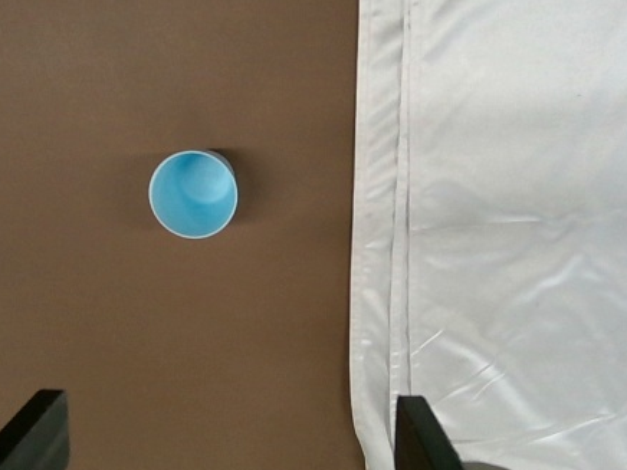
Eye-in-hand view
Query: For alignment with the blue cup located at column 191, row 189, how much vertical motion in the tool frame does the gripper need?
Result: 49 mm up
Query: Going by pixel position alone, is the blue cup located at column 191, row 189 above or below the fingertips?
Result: above
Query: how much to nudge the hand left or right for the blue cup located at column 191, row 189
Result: 65 mm to the left
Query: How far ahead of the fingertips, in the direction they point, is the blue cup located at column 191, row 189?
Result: 392 mm
